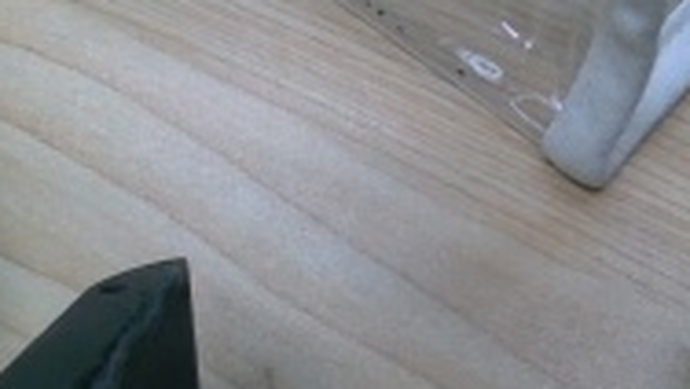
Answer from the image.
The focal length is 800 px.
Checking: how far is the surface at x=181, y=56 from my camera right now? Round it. ~14 cm
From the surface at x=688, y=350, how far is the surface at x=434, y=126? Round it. ~5 cm
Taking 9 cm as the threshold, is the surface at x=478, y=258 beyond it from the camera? yes
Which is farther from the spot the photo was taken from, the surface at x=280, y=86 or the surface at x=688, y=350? the surface at x=280, y=86
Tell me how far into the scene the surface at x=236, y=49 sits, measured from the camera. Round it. ~14 cm
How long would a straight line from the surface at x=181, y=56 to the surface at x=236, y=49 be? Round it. ~1 cm
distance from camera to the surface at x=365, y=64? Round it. ~14 cm
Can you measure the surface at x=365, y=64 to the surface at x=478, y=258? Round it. ~4 cm
